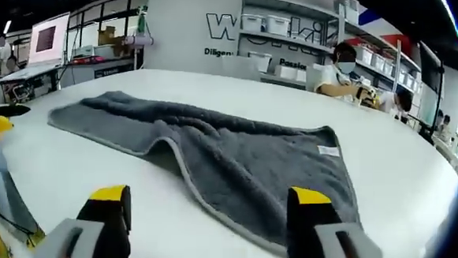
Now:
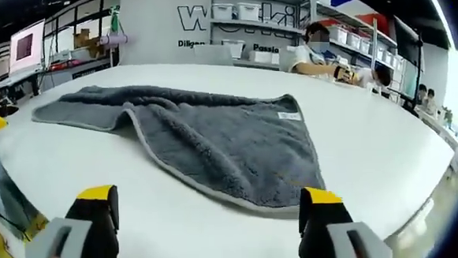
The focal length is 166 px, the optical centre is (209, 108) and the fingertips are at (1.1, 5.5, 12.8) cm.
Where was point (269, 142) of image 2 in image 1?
[314, 183]
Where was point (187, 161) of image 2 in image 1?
[237, 206]
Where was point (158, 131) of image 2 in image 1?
[199, 163]
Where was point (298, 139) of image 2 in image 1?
[339, 179]
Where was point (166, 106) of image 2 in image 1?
[205, 130]
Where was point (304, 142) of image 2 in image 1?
[345, 183]
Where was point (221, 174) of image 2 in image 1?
[276, 224]
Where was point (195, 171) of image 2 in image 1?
[247, 219]
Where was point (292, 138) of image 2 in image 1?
[335, 178]
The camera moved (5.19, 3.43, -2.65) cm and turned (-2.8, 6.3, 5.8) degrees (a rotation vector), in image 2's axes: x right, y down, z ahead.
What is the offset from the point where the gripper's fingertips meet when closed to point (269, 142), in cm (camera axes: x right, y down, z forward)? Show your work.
Match in image 1: (314, 183)
Lens distortion: too large to triangulate
Depth ≈ 24.1 cm
Right of the camera ≈ 9.3 cm
Down from the camera ≈ 5.2 cm
From the fingertips = (right, down, depth) - fingertips = (9.3, 5.2, 24.1) - (1.1, 5.5, 12.8) = (8.2, -0.3, 11.3) cm
Between the fingers? no
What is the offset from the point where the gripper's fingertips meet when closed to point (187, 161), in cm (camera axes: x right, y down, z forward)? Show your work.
Match in image 1: (237, 206)
Lens distortion: too large to triangulate
Depth ≈ 19.6 cm
Right of the camera ≈ -2.8 cm
Down from the camera ≈ 6.5 cm
From the fingertips = (right, down, depth) - fingertips = (-2.8, 6.5, 19.6) - (1.1, 5.5, 12.8) = (-3.9, 1.0, 6.8) cm
Between the fingers? no
